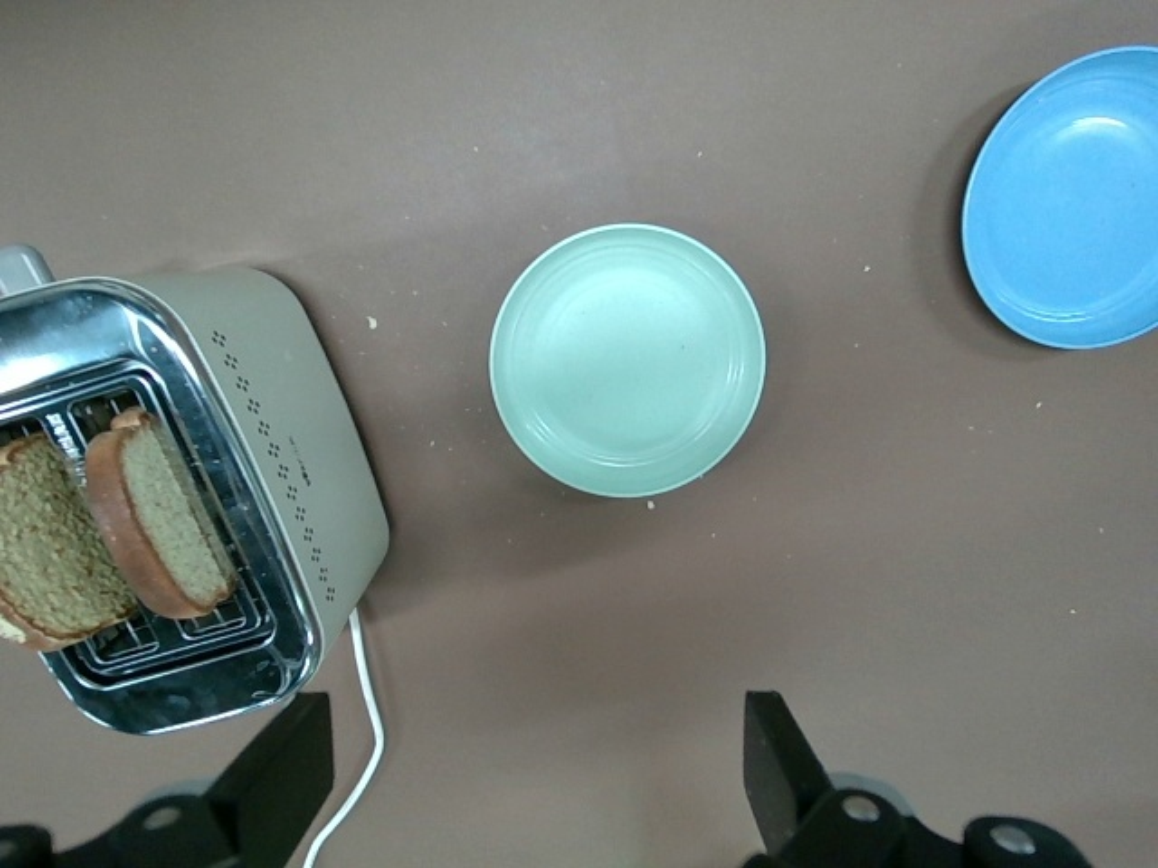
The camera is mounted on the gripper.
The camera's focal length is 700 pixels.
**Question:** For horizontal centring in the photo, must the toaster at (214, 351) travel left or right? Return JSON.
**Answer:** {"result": "right"}

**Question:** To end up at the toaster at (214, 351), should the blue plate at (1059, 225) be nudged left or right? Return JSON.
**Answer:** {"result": "left"}

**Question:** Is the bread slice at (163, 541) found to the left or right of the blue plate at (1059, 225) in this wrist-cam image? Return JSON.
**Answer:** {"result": "left"}

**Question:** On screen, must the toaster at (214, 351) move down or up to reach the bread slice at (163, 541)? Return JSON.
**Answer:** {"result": "down"}

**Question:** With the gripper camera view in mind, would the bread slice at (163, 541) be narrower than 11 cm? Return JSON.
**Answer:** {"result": true}

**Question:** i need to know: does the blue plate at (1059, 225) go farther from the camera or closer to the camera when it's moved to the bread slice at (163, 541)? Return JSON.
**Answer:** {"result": "closer"}

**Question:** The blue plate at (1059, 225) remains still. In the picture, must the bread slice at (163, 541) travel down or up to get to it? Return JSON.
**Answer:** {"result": "up"}

